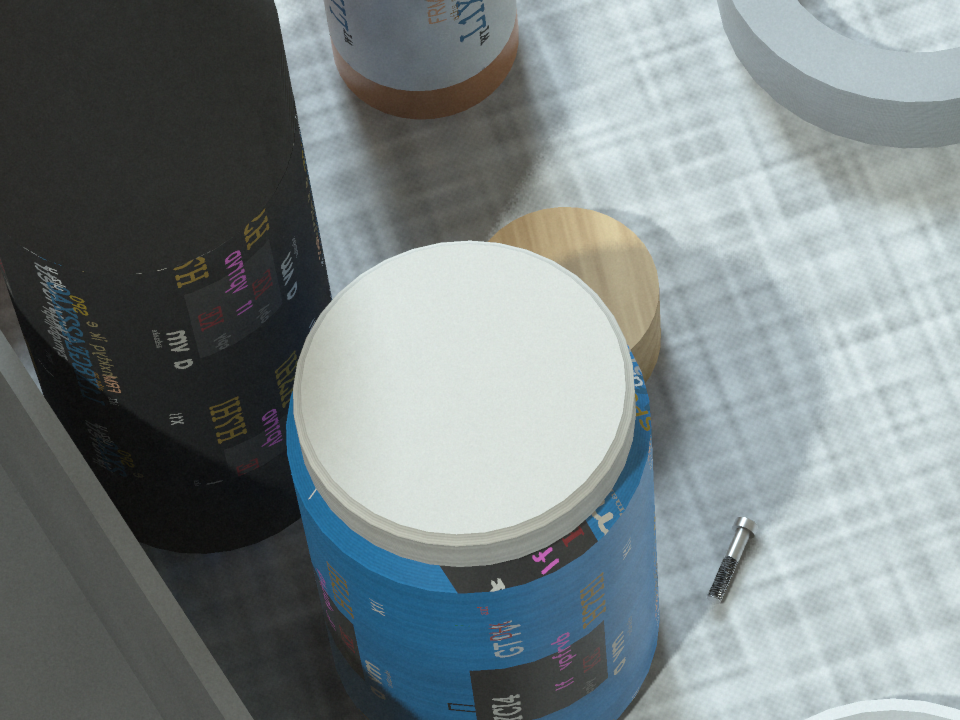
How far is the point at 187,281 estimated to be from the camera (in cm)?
91.1

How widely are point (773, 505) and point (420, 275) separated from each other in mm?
157

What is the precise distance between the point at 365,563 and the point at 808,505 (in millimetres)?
168

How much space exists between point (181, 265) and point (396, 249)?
0.176 m

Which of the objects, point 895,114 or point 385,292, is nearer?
point 385,292

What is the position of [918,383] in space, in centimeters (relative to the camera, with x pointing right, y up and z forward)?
(11.4, -0.6, 104.7)

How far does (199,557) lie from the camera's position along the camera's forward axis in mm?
1035

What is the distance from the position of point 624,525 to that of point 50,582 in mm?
185

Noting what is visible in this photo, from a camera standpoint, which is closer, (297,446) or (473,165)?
(297,446)

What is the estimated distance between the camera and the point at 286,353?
967 mm

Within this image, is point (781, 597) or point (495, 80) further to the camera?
point (495, 80)

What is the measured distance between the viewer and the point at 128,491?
1.010 metres

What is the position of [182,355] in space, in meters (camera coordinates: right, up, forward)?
(-0.069, 0.001, 0.940)

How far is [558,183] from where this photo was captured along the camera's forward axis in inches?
42.53

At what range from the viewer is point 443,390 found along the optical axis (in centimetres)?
90.3

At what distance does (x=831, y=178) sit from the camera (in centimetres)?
107.6

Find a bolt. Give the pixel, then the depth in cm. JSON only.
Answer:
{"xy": [732, 557], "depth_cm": 102.2}

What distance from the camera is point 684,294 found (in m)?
1.063
